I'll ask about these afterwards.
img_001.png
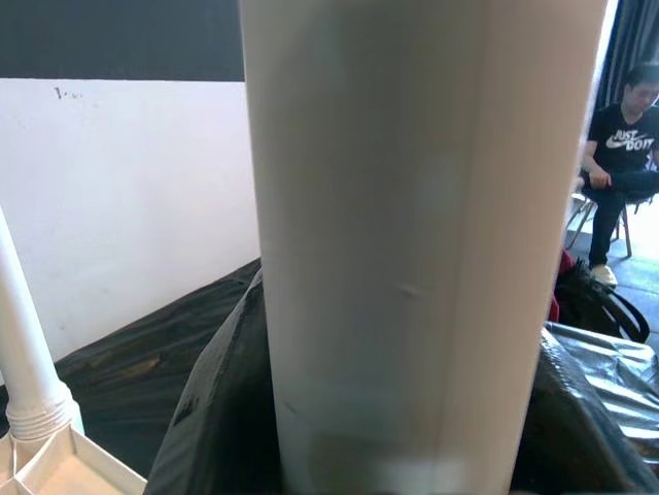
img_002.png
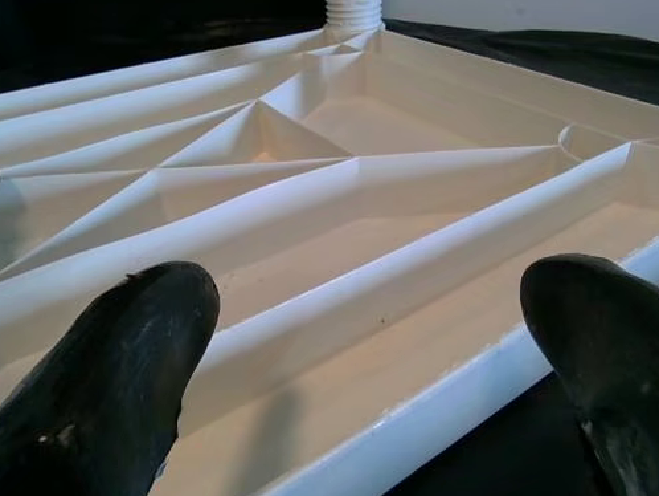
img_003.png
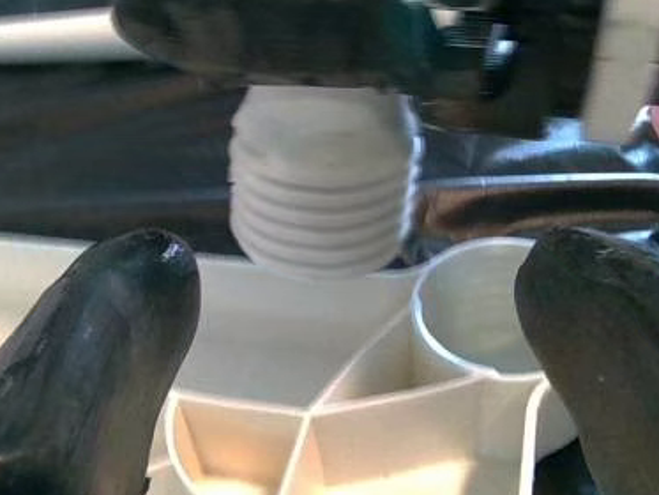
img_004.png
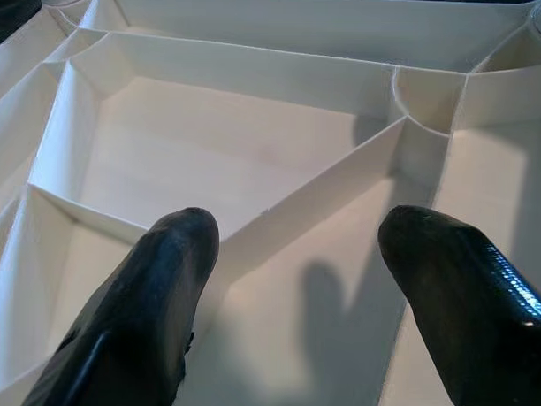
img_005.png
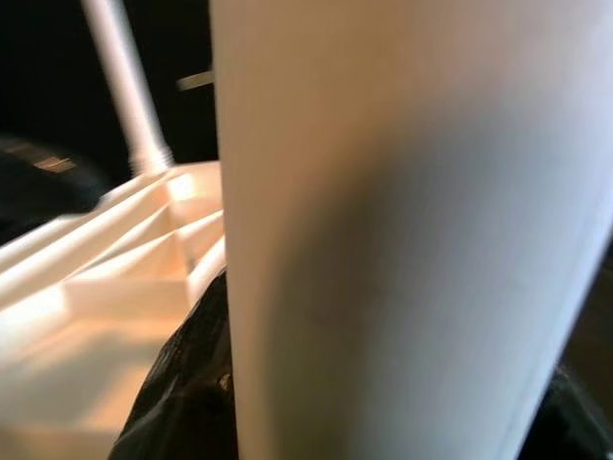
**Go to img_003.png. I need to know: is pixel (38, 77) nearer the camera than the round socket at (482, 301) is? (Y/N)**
N

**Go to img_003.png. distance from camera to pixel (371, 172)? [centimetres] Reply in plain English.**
Its depth is about 16.0 centimetres.

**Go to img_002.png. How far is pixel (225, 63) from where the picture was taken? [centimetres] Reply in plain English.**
39.0 centimetres, roughly.

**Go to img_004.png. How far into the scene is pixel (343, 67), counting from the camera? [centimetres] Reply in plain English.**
Pixel (343, 67) sits about 16.7 centimetres away.

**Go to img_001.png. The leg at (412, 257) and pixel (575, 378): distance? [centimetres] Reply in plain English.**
Looks like 3.5 centimetres.

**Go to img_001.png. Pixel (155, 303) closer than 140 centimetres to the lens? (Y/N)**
Y

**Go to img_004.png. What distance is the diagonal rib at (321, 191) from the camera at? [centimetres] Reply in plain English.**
Somewhere near 14.0 centimetres.

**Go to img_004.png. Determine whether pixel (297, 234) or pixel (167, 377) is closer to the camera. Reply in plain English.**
Looks like pixel (167, 377).

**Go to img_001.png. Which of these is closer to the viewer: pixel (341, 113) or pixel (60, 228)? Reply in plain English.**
Pixel (341, 113) is closest.

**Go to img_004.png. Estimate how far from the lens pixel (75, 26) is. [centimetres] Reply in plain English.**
I'd say 24.2 centimetres.

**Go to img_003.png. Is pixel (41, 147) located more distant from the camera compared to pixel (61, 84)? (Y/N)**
N

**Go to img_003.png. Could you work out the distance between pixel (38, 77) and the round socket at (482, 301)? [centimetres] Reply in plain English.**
approx 35.8 centimetres

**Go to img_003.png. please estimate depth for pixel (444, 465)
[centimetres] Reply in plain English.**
Close to 19.6 centimetres.

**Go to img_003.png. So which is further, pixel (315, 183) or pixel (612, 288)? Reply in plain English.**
Pixel (315, 183) is further.

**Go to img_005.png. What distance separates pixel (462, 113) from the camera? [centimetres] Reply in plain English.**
That's 4.3 centimetres.

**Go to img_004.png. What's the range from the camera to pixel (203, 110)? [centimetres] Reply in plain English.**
About 20.0 centimetres from the camera.

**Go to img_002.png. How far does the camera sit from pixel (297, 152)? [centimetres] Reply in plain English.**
It's about 28.1 centimetres away.

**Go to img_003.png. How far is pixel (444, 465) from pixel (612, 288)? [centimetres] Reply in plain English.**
Just about 12.7 centimetres.

